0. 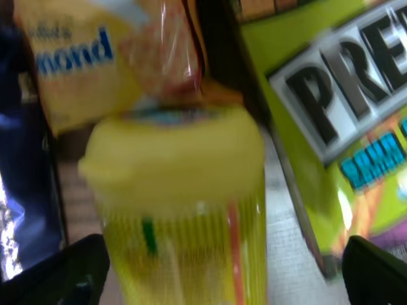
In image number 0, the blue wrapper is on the left.
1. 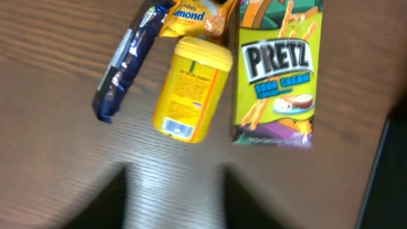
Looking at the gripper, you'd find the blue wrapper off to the left in this shot.
